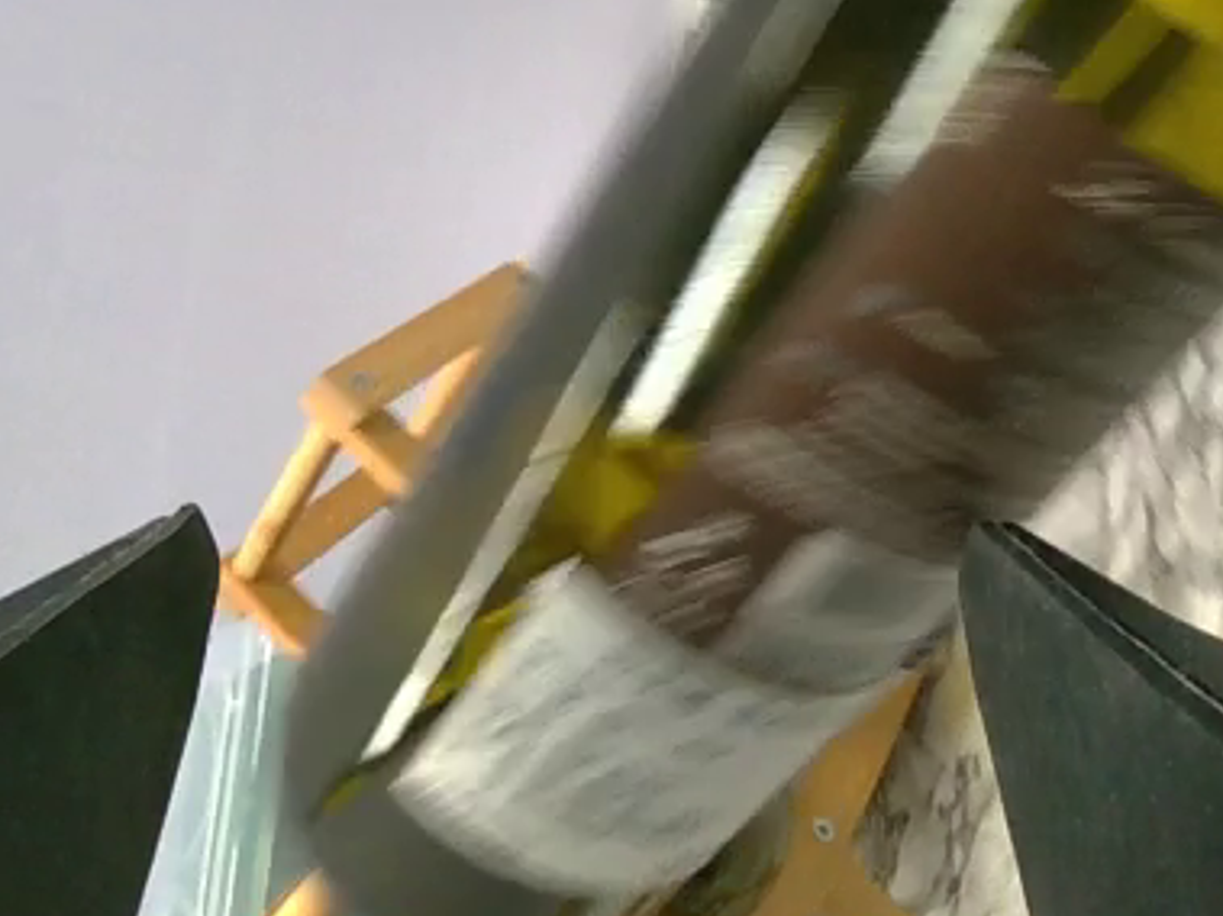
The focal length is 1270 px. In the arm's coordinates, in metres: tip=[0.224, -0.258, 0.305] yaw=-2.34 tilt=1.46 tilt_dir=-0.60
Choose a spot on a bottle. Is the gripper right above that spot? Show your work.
Bottle: at (1089, 85)
Spot straight below the gripper: (602, 556)
Offset right in the picture ≈ 0.066 m
Offset up in the picture ≈ 0.031 m
Picture right, in the arm's axes = (cos(yaw), sin(yaw)) = (cos(-2.34), sin(-2.34)) = (-0.696, -0.718)
Picture up, in the arm's axes = (-sin(yaw), cos(yaw)) = (0.718, -0.696)
Move = offset right × picture right + offset up × picture up = 0.066 × (-0.696, -0.718) + 0.031 × (0.718, -0.696) = (-0.024, -0.069) m
Goal = tip + move = (0.224, -0.258) + (-0.024, -0.069) = (0.200, -0.327) m
Distance to move = √((-0.024)² + (-0.069)²) = 0.073 m
Lined up (within 0.02 m)? 0.073 ≥ 0.02, so no
